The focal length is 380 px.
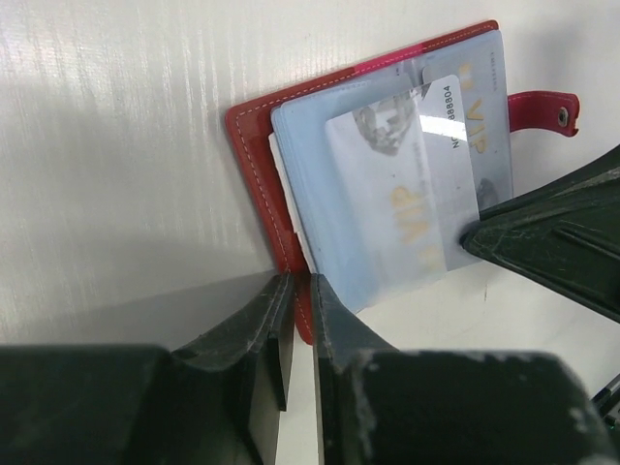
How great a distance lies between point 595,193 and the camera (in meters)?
0.150

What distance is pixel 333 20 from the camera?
0.143 meters

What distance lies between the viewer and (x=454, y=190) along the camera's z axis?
0.170 meters

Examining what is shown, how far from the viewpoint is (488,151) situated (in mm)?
189

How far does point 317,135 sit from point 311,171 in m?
0.014

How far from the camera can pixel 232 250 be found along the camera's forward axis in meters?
0.143

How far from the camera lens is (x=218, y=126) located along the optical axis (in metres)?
0.130

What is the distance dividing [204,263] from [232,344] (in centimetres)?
6.8

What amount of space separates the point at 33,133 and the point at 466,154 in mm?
166

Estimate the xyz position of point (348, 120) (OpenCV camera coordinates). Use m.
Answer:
(0.015, -0.044, 0.139)

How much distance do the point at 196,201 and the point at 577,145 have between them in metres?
0.273

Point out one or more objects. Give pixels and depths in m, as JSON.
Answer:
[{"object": "pale VIP credit card", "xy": [397, 184], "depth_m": 0.154}]

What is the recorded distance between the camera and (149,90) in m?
0.117

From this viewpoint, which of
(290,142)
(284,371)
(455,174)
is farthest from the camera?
(455,174)

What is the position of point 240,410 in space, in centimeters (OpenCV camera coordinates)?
(-0.9, 2.4, 5.3)

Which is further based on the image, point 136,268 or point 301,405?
point 301,405

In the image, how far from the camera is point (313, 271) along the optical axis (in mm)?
154

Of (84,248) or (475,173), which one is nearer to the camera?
(84,248)
